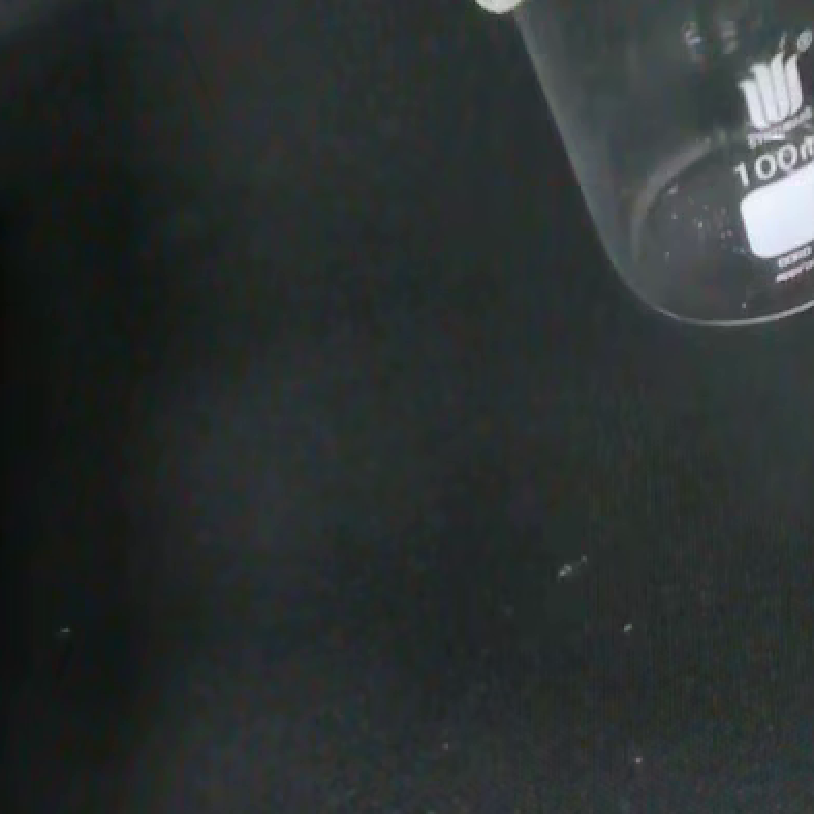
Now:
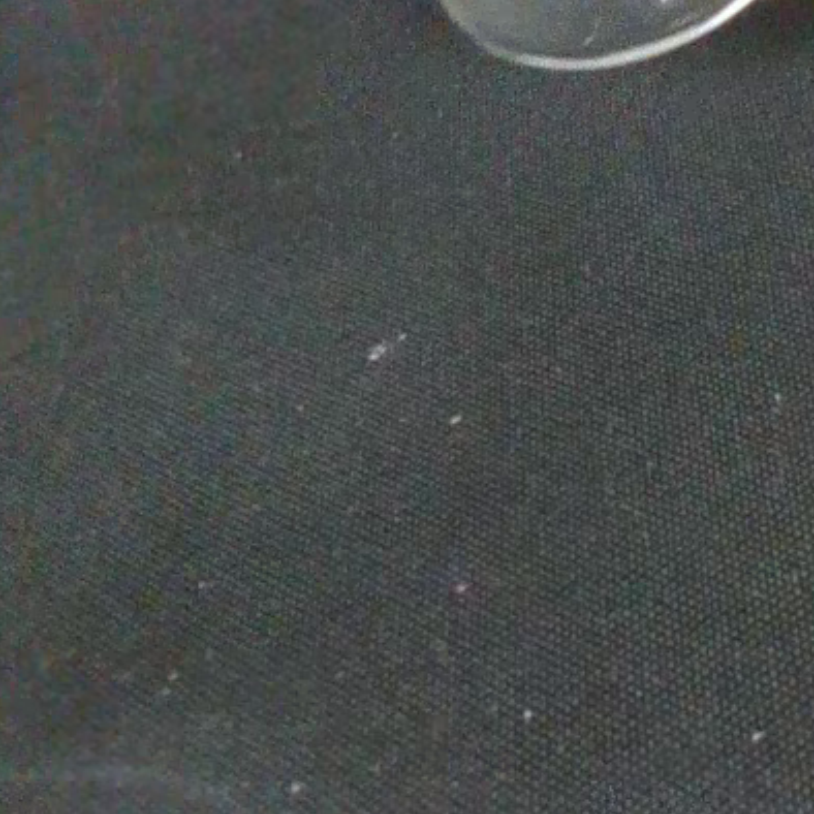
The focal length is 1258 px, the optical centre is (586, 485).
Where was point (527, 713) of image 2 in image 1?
out of view
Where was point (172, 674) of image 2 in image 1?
[429, 813]
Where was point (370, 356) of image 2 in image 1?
[560, 573]
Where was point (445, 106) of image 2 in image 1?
[609, 370]
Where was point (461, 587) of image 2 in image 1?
[638, 760]
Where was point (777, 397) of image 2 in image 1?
out of view
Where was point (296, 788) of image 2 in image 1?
out of view
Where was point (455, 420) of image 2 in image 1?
[627, 629]
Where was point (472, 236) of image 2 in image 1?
[633, 481]
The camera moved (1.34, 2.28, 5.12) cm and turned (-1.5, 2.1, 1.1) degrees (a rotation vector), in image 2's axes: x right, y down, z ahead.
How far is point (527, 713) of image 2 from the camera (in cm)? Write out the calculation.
Match in image 1: out of view, so can't triangulate
Depth by eye ≈ 11.2 cm
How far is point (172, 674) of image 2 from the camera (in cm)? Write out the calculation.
Match in image 1: (429, 813)
Lens distortion: small
Corrected for the turn = (429, 813) rotated by (1.5, -2.1, -1.1) degrees = (389, 783)
Disparity in x = 389 - 172 = 217 px
Pixels from centre = 389 - 586 = -197 px
Depth = (focal length × move right - pixels from centre × move ahead) / disparity = (1258 × 1.34 - (-197) × 5.12) / 217 = (1685.72 - (-1008.64)) / 217 = 2694.36 / 217 = 12.4 cm
